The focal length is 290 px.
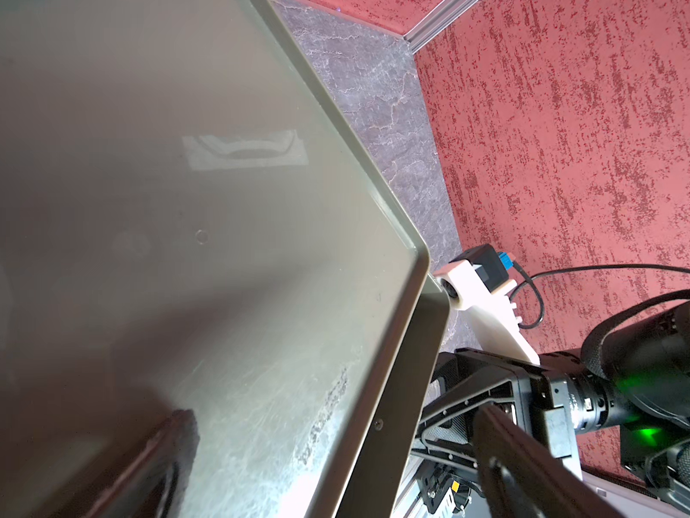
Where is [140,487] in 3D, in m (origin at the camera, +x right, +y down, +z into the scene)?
(-0.048, 0.050, 0.067)

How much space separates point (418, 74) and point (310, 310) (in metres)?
0.765

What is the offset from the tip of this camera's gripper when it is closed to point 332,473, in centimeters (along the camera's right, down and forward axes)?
(-0.2, 4.0, 3.5)

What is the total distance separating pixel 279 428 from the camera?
11.9 centimetres

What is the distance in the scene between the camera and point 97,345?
0.084m

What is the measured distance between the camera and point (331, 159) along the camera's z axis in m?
0.158

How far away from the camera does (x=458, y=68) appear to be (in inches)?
26.03

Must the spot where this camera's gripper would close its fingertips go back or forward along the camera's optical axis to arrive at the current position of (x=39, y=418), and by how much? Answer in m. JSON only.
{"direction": "back", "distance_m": 0.022}

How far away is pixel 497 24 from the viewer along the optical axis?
0.595 m

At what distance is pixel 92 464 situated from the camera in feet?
0.259

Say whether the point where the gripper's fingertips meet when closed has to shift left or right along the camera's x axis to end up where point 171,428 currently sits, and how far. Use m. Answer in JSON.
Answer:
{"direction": "left", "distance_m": 0.045}

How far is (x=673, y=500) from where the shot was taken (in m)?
0.211

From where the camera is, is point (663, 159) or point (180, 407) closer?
point (180, 407)

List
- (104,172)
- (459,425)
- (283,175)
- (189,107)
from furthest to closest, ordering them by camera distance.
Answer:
(459,425) > (283,175) > (189,107) > (104,172)

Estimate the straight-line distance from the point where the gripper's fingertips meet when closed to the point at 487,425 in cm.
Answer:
4.7

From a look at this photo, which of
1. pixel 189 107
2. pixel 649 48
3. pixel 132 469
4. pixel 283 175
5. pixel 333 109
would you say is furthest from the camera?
pixel 649 48

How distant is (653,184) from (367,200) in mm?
613

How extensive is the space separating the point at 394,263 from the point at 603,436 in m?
0.798

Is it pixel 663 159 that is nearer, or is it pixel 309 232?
pixel 309 232

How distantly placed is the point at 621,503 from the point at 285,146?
0.924 meters

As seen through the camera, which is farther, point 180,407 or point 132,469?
point 180,407

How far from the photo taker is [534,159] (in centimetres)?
61.1

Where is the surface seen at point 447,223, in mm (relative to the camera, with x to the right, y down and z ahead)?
(232, -76, 669)

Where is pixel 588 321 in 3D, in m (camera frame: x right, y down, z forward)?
(0.499, 0.119, 0.619)

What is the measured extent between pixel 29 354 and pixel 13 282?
0.019 meters

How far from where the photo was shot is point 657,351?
19.0 centimetres

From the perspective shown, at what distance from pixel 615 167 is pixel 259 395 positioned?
69.3 centimetres
